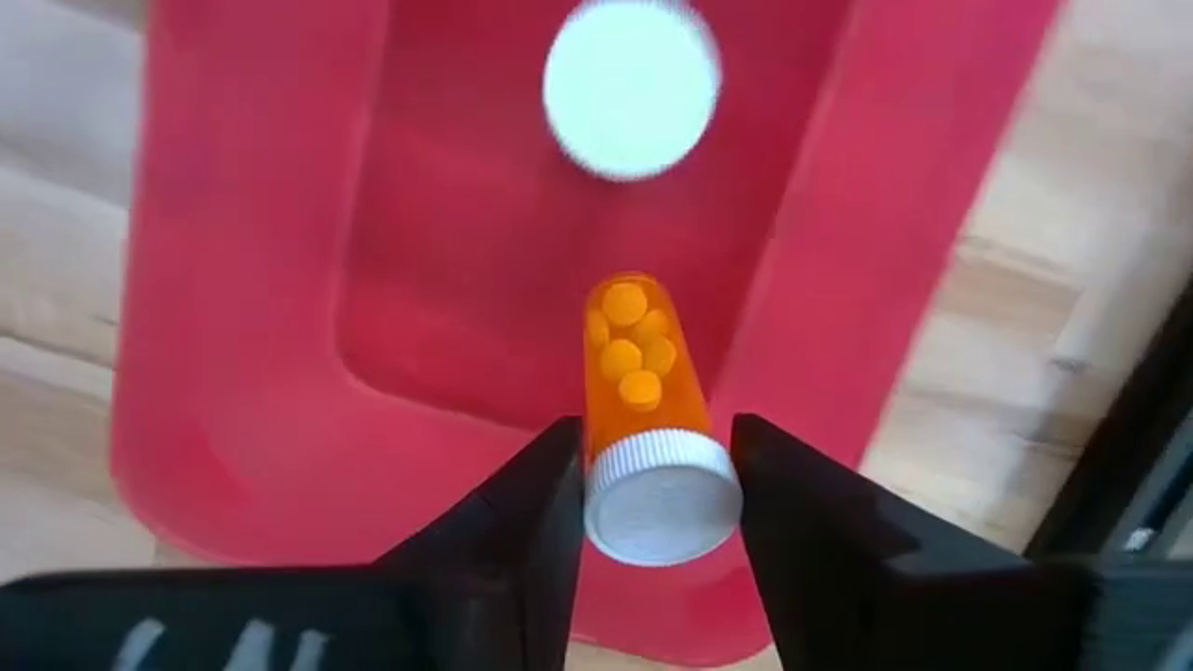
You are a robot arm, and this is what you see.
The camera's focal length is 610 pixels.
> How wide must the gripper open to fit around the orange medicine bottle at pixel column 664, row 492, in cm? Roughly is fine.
2 cm
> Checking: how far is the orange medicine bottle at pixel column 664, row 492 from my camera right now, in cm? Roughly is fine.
9 cm
